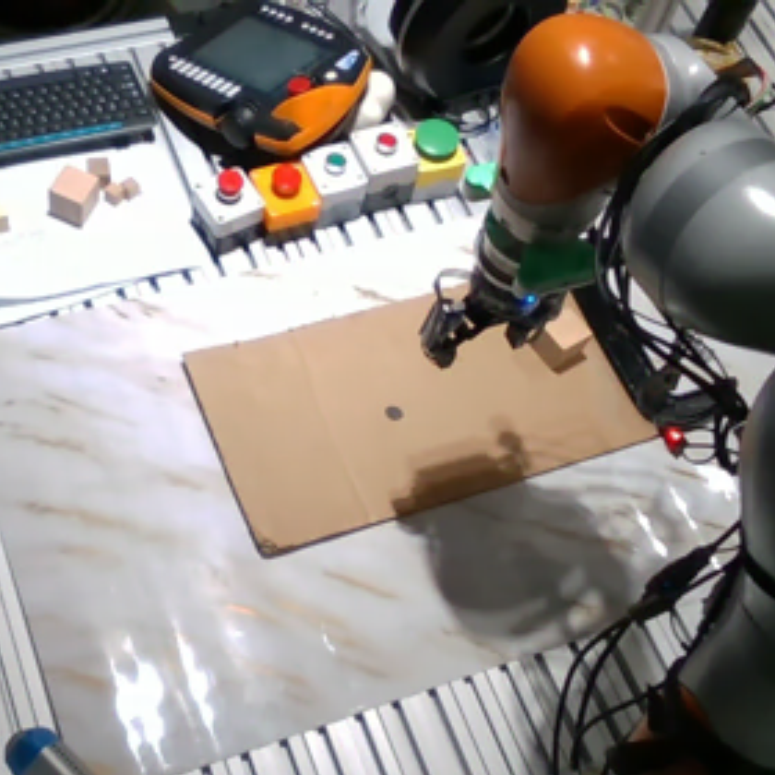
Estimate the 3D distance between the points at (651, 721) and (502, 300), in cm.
43.6
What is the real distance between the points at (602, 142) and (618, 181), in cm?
5.6
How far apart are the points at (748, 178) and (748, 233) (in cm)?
4.1
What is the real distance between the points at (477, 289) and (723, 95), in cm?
31.0
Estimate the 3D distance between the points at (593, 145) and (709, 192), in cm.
15.4
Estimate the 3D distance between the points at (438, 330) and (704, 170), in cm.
42.0
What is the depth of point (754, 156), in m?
0.848
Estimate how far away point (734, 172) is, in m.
0.841
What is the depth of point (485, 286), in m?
1.203
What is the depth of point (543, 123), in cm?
97.4
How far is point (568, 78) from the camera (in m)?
0.947
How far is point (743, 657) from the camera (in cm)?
89.3
